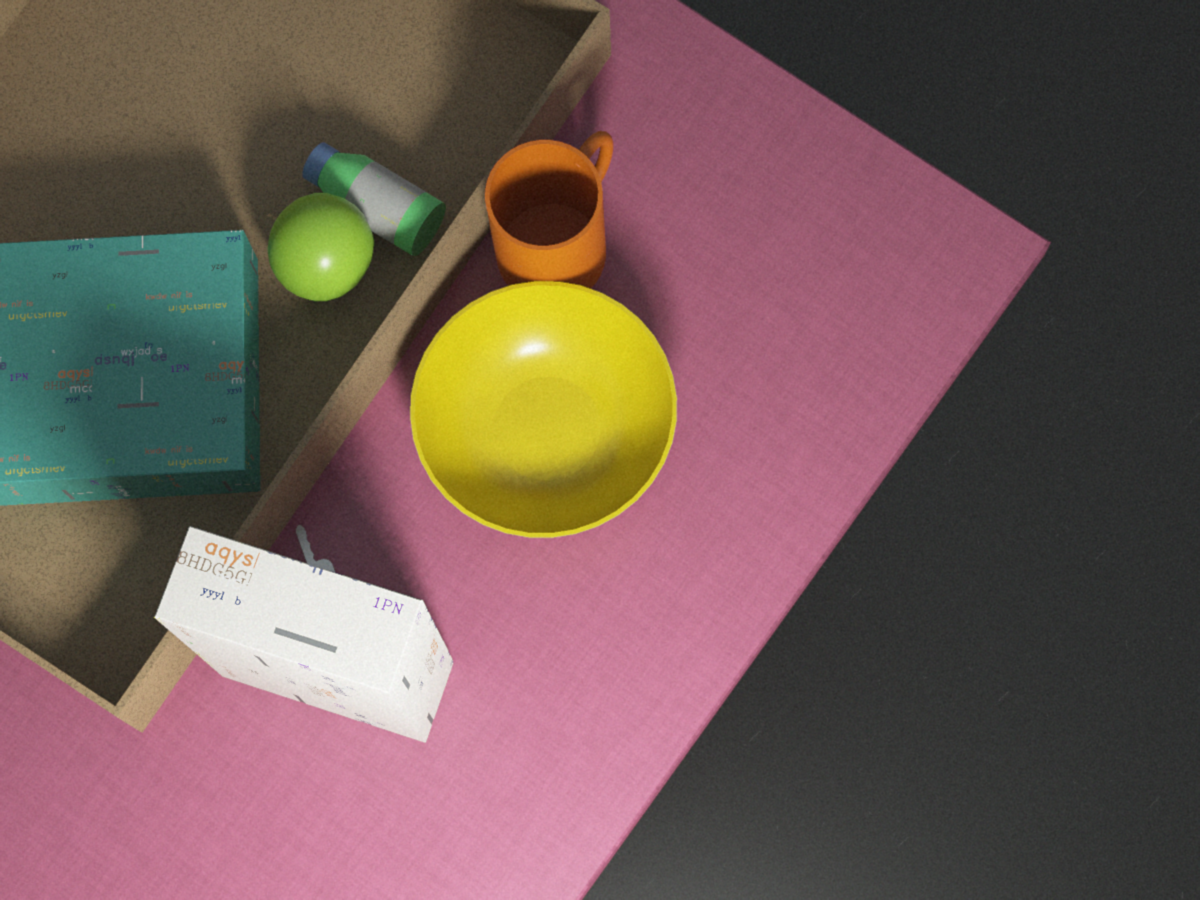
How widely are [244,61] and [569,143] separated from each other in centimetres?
25.2

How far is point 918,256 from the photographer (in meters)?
1.602

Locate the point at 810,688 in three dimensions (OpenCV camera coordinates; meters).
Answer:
(0.229, 0.259, 2.403)

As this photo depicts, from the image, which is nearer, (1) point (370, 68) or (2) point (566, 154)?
(2) point (566, 154)

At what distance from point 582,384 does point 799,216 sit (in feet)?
0.667

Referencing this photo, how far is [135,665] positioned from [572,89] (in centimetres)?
51.5

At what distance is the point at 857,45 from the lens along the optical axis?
8.530 feet

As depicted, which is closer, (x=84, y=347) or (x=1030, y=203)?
(x=84, y=347)

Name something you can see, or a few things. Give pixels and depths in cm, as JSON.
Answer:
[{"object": "bottle", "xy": [378, 196], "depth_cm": 157.3}, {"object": "mug", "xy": [550, 211], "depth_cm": 161.3}]

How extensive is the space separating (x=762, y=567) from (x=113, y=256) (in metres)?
0.503

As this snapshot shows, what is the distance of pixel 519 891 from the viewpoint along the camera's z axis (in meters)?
1.490

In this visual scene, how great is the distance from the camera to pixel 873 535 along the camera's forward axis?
244.6cm

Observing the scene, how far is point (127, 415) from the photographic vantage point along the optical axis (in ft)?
4.970

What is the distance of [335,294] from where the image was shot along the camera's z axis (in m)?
1.557

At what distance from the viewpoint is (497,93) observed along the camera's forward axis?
5.377ft

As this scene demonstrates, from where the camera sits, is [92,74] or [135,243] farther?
[92,74]

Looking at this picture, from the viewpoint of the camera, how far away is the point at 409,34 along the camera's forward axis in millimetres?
1653

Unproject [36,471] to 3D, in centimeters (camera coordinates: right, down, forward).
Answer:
(-38.4, 1.5, 150.6)
